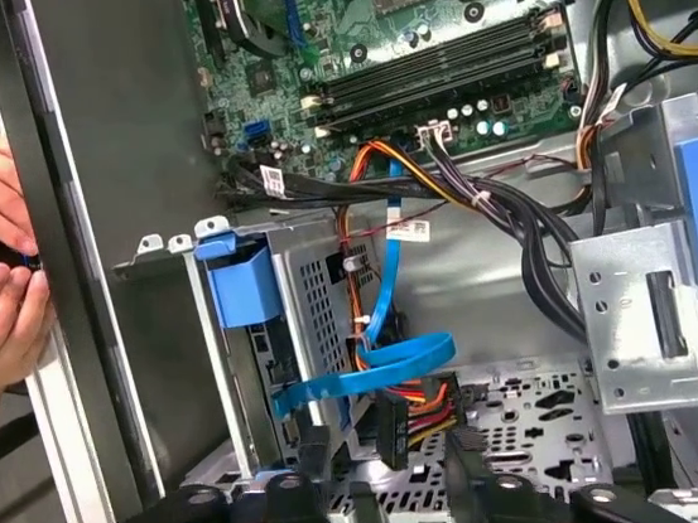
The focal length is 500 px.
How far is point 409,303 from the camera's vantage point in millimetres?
359

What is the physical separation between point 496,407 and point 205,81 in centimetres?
29.7

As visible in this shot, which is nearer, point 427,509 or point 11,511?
point 427,509

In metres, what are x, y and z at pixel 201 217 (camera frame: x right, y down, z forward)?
(-0.098, -0.029, 0.335)

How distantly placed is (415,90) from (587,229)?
136 millimetres

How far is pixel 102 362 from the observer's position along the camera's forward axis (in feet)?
0.749

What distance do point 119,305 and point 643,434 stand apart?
22.9 centimetres

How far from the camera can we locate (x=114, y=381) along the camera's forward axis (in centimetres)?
23.1

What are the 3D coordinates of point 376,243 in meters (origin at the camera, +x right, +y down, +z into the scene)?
(0.019, -0.012, 0.343)

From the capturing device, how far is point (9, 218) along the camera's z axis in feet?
1.410

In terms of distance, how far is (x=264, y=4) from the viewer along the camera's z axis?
0.297 metres

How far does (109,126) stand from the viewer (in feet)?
0.853

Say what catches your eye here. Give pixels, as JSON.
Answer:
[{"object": "blue ribbon cable", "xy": [386, 369]}]

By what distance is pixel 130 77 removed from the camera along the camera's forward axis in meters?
0.292

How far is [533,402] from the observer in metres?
0.289

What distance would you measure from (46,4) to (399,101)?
0.184 meters

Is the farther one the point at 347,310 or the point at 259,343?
the point at 347,310

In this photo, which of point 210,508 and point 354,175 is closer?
point 210,508
